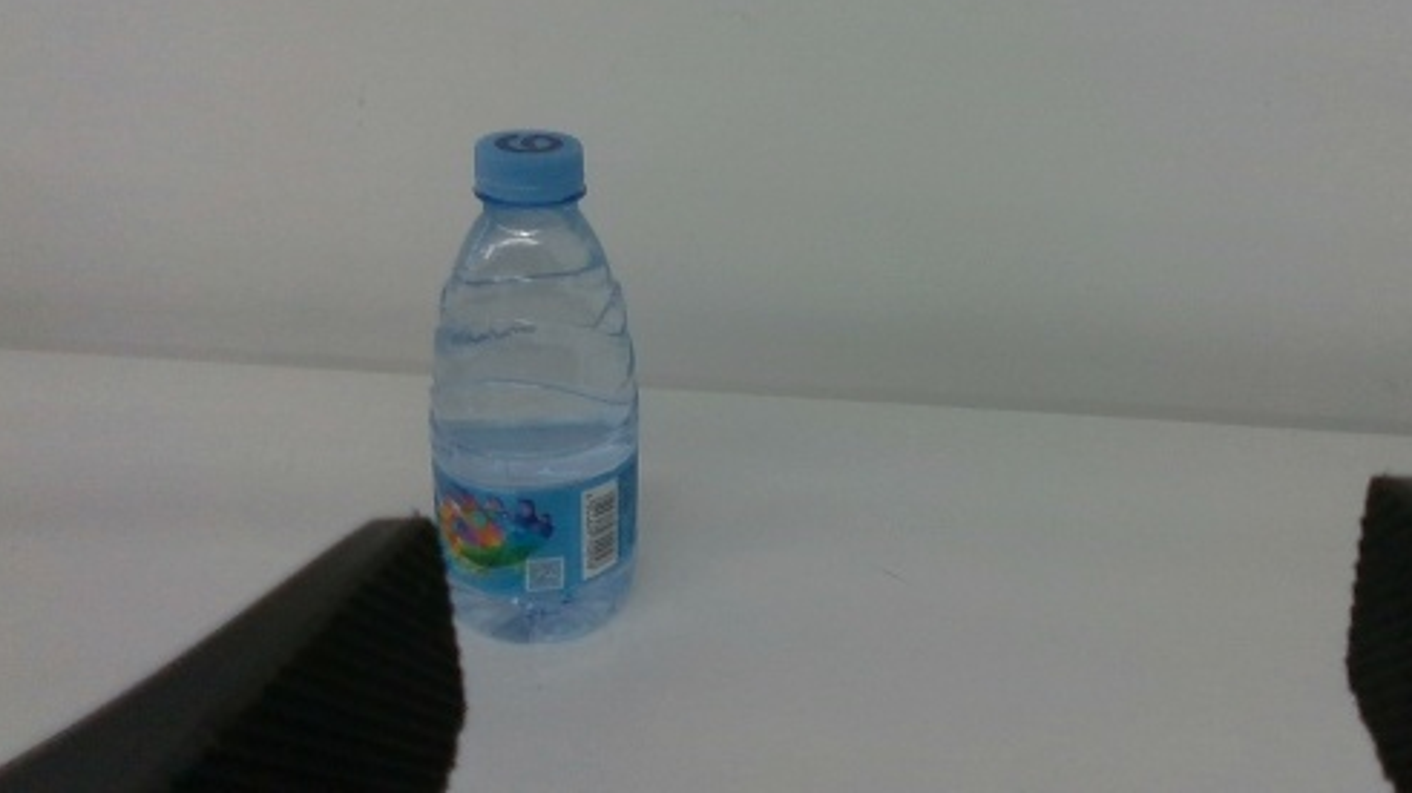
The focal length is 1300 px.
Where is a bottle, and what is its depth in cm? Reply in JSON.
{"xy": [530, 351], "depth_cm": 41.6}
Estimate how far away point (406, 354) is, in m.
0.68
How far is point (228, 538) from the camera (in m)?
0.47
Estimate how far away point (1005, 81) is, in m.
0.63
